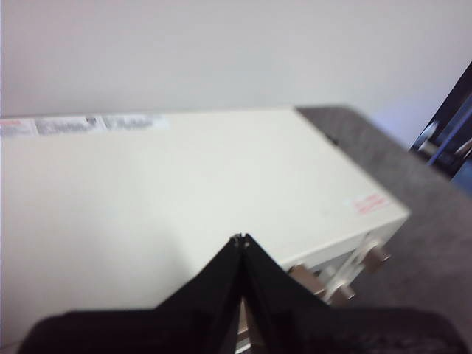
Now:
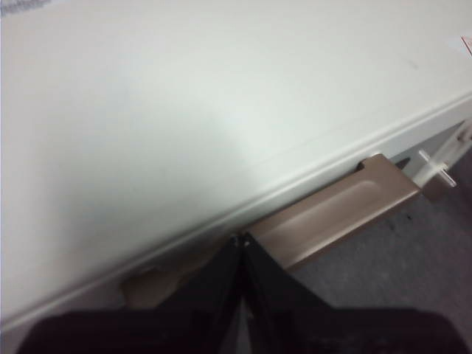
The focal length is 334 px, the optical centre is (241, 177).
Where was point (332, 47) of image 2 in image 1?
[272, 200]
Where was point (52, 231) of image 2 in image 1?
[93, 300]
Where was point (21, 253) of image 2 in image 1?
hidden
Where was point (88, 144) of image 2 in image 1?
[117, 243]
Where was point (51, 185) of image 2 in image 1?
[92, 268]
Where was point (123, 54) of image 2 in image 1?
[140, 183]
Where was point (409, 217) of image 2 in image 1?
hidden
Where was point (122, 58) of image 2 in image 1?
[139, 186]
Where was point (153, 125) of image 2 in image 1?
[160, 235]
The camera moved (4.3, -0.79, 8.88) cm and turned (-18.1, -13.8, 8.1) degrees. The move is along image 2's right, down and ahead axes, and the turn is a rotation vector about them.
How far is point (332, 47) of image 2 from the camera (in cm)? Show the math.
Same point in image 1: (272, 200)
Lens distortion: small
Without the rotation = (272, 200) rotated by (18.1, 13.8, -8.1) degrees = (355, 80)
Parallax in y = 80 - 47 = 33 px
Pixels from centre = 80 - 177 = -97 px
Depth = (focal length · move down - pixels from centre · move ahead) / parallax = (334 · (-0.79) - (-97) · 8.88) / 33 = (-263.86 - (-861.36)) / 33 = 597.5 / 33 = 18.1 cm
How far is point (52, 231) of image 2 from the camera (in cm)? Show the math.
Same point in image 1: (93, 300)
Lens distortion: small
Without the rotation = (93, 300) rotated by (18.1, 13.8, -8.1) degrees = (197, 197)
Parallax in x = 197 - 52 = 145 px
Pixels from centre = 197 - 241 = -44 px
Depth = (focal length · move right - pixels from centre · move ahead) / parallax = (334 · 4.3 - (-44) · 8.88) / 145 = (1436.2 - (-390.72)) / 145 = 1826.92 / 145 = 12.6 cm
